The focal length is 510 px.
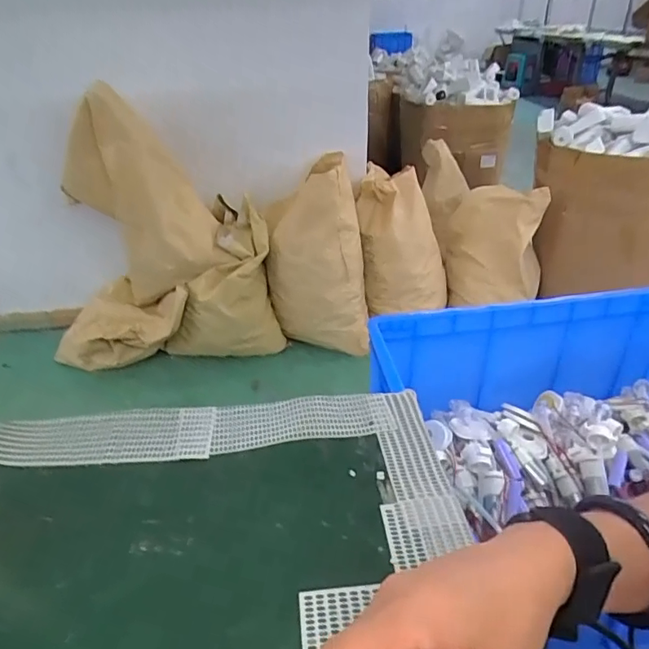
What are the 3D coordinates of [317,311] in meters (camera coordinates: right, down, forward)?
(-0.023, -0.042, 1.705)

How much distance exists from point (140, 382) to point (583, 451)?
1587mm

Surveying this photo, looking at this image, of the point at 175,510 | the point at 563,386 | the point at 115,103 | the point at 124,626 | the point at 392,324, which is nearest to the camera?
the point at 124,626

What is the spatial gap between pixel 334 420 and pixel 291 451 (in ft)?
0.184

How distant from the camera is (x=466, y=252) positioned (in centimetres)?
177.6

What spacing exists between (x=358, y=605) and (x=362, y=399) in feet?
0.687

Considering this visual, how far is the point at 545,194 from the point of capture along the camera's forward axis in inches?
63.83

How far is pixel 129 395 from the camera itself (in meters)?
1.874

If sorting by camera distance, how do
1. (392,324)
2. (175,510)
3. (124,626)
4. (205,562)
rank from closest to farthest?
1. (124,626)
2. (205,562)
3. (175,510)
4. (392,324)

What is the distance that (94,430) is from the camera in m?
0.491

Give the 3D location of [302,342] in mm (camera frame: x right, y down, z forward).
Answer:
(-82, 67, 1881)

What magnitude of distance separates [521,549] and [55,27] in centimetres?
174.4

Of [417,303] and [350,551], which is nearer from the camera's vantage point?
[350,551]

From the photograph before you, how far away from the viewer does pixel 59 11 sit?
54.19 inches

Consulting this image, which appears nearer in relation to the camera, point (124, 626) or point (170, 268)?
point (124, 626)

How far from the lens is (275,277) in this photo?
5.792 ft

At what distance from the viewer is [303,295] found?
164.9 cm

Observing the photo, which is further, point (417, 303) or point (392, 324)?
point (417, 303)

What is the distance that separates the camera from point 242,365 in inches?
70.44

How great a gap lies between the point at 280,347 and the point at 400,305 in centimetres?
46.2

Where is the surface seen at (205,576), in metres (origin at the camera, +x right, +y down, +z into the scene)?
(-0.085, 0.181, 0.368)

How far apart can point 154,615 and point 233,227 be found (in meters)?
1.492

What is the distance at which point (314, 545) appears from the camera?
0.389 meters
